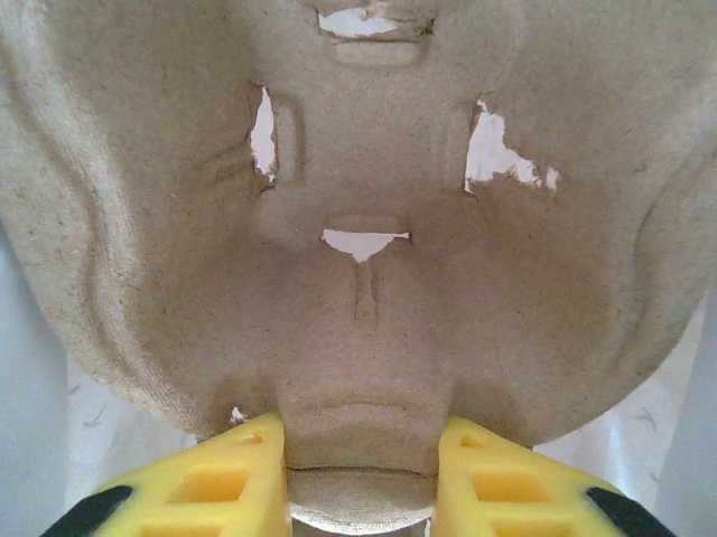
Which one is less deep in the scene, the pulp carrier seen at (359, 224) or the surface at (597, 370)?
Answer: The surface at (597, 370)
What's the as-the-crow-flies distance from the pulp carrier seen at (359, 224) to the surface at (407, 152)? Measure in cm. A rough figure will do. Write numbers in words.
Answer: Two centimetres
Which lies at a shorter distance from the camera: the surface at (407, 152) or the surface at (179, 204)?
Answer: The surface at (179, 204)
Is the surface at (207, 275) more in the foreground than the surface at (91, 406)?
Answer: Yes
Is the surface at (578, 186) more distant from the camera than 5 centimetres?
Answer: Yes
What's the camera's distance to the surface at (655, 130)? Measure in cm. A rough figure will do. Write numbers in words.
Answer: Six centimetres
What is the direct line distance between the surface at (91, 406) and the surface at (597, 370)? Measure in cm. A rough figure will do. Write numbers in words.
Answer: Twenty centimetres
